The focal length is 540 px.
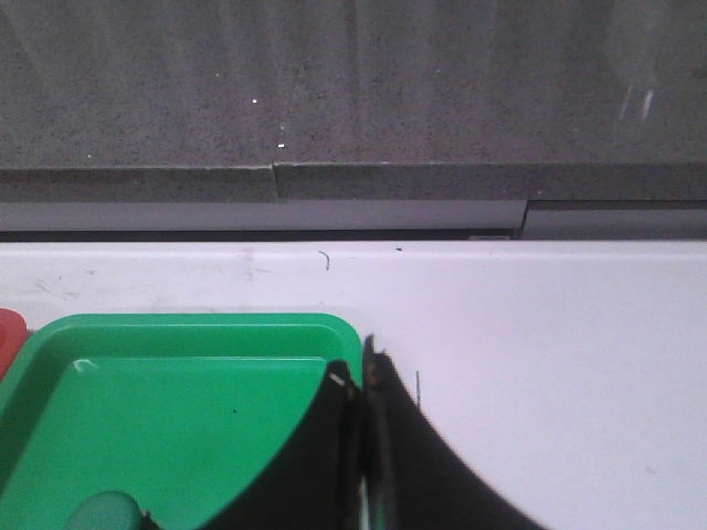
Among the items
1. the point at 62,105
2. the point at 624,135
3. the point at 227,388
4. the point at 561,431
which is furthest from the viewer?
the point at 62,105

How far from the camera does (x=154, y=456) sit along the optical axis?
38.1 centimetres

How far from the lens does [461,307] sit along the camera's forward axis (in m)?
0.467

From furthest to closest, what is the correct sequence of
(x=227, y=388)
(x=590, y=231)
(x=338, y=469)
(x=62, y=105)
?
1. (x=62, y=105)
2. (x=590, y=231)
3. (x=227, y=388)
4. (x=338, y=469)

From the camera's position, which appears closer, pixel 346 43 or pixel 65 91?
pixel 65 91

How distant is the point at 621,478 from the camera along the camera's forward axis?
357 mm

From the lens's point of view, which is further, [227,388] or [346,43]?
[346,43]

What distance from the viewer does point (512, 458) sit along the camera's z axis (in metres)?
0.371

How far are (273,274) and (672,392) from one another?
333 mm

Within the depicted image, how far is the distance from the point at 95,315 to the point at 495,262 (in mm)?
346

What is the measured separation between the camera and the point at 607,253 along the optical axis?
1.653 ft

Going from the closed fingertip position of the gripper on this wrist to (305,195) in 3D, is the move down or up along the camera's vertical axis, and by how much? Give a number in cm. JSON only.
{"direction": "up", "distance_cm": 8.3}

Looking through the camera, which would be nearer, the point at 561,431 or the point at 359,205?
the point at 561,431

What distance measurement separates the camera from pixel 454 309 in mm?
465

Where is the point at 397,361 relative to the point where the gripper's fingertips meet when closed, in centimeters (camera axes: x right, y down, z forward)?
(3.4, 5.5, 31.4)

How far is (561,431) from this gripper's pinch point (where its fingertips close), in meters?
0.317

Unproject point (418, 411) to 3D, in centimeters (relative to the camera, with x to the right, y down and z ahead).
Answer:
(1.1, 2.6, 9.0)

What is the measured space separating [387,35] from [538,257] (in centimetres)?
32.6

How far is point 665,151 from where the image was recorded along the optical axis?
1.494 feet

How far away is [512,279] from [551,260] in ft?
0.152

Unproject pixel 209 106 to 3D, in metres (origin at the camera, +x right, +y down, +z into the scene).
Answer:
(-0.141, -0.146, 0.546)

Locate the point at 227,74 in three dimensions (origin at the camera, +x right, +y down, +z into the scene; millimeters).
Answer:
(-134, -194, 596)

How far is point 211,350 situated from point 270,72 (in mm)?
320

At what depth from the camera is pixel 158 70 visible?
2.003 ft

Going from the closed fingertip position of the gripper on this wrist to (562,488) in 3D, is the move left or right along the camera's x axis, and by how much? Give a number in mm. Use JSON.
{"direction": "right", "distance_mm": 135}

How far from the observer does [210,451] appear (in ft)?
1.252

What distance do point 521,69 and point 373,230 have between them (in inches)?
9.22
